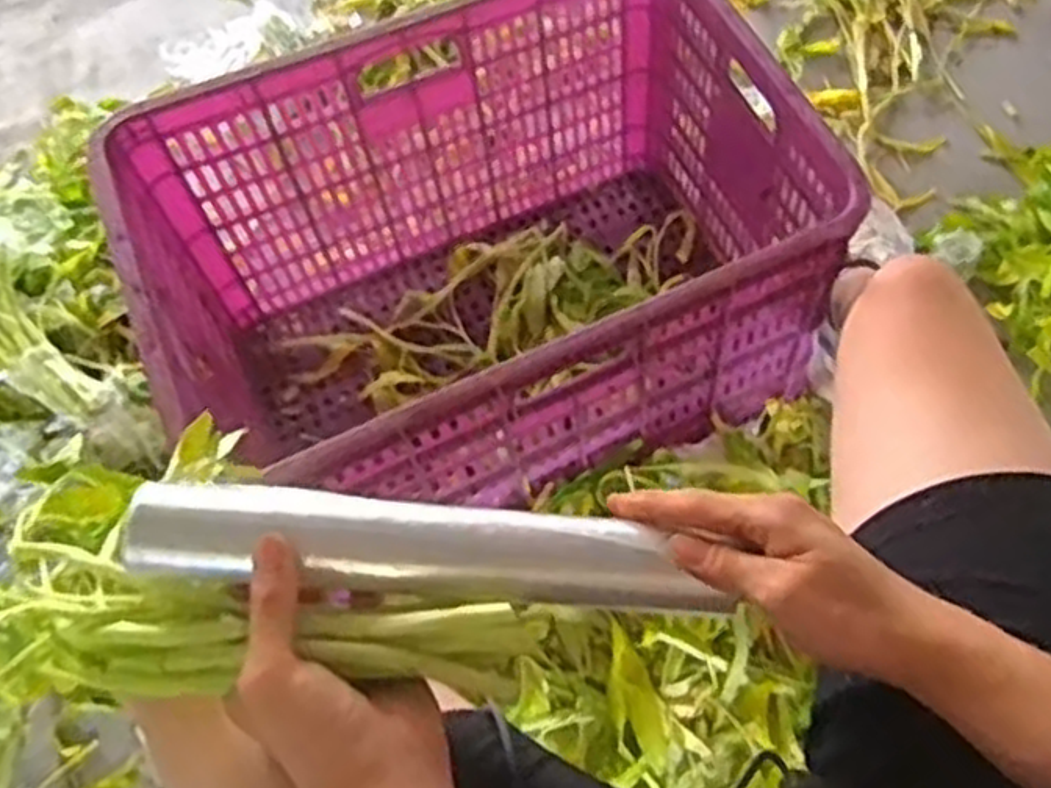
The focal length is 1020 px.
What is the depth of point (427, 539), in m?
0.49
